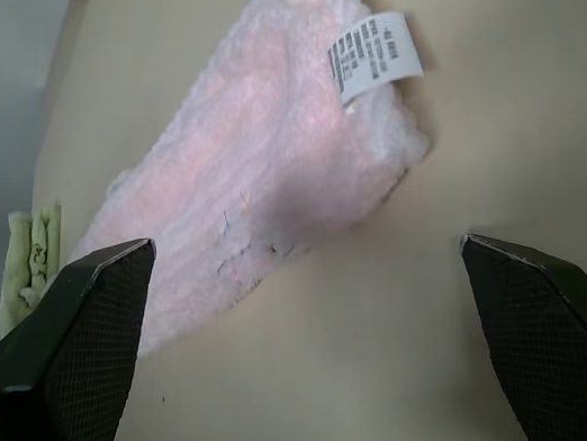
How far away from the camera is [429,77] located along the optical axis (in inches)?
4.51

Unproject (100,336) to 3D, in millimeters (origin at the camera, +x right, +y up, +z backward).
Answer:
(-31, -18, -69)

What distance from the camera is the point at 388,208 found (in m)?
0.12

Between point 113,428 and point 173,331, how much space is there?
160 mm

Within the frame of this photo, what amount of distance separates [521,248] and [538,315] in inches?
0.86

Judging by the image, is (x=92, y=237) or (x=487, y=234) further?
(x=92, y=237)

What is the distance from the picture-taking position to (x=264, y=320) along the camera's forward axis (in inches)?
6.71

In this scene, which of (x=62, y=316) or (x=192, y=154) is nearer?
(x=62, y=316)

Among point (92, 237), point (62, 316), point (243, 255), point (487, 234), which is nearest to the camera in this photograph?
point (62, 316)

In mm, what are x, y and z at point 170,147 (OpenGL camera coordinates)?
(-63, 38, -226)

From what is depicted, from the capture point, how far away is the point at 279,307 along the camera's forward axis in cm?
16.3

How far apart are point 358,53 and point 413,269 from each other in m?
0.06

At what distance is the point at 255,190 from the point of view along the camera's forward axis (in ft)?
0.52

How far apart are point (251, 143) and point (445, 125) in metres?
0.09

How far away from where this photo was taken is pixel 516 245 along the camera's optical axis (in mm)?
96

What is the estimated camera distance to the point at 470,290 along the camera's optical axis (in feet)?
0.34

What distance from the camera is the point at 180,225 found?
0.22 meters

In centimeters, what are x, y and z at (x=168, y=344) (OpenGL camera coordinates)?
(-7.1, -7.1, -24.9)

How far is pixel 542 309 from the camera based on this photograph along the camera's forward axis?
0.238 feet

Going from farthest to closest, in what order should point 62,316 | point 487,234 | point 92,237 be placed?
point 92,237, point 487,234, point 62,316

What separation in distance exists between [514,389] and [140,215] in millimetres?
215

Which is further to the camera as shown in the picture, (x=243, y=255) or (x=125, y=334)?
(x=243, y=255)

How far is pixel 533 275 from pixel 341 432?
85 mm
